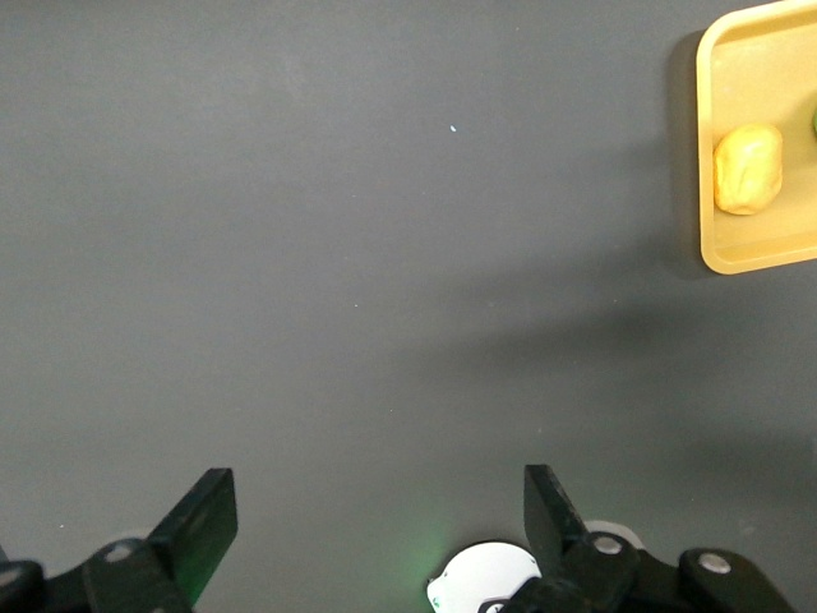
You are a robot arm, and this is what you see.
From the viewpoint of this photo, the tray is 559 millimeters away.
The actual length of the potato is close to 91 millimeters.
